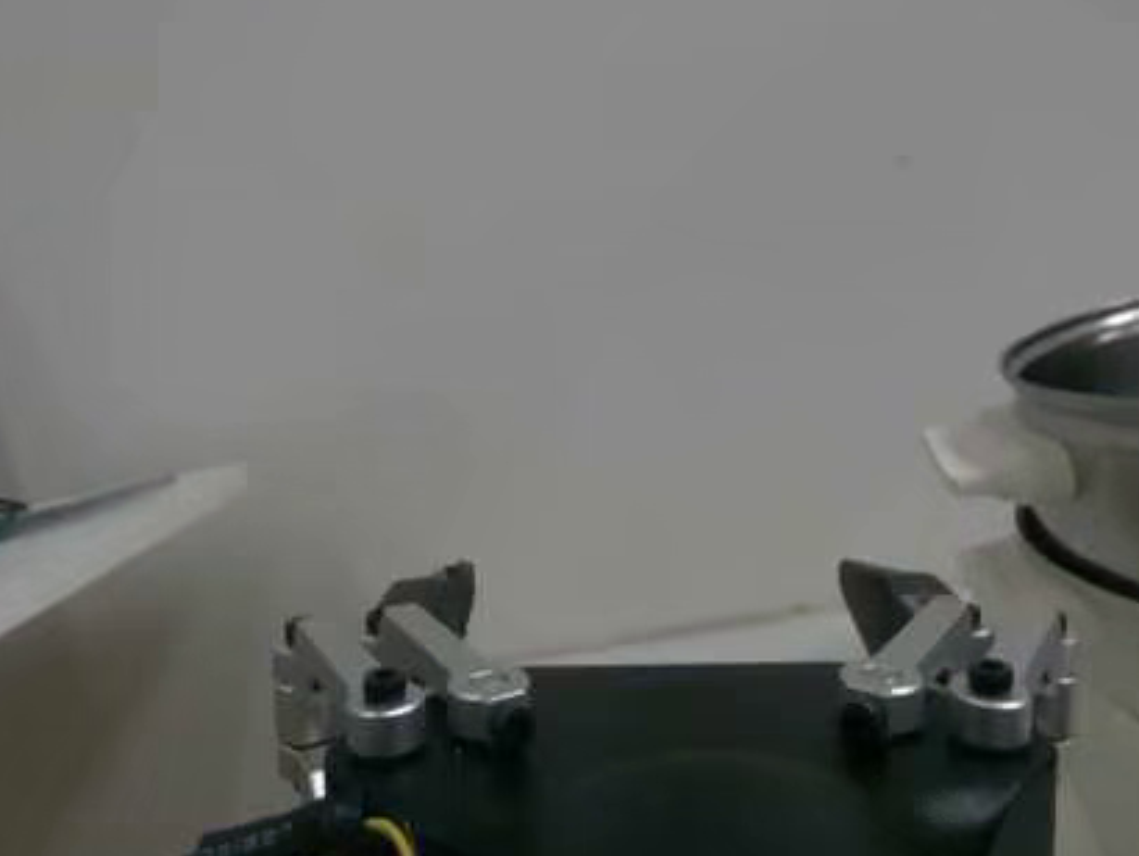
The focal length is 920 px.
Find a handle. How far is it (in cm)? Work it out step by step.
Location: (1007, 462)
Opposite edges: (949, 480), (1060, 443)
Size in the image = √((1060 − 949)² + (480 − 443)²) = 117 px
Physical size ≈ 4.3 cm
Distance = focal length × physical size ÷ size in the image = 920 × 4.3 ÷ 117 = 33.8 cm
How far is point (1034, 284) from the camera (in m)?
0.668
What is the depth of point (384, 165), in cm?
70.9
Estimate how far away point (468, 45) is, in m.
0.691
